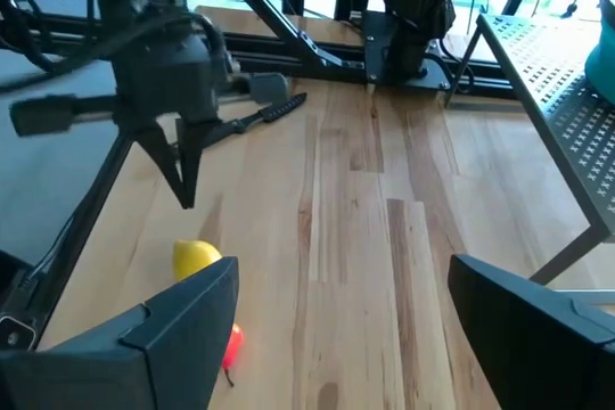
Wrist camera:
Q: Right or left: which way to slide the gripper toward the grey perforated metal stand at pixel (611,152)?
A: Right
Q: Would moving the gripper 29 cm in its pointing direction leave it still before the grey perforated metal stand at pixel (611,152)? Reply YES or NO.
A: NO
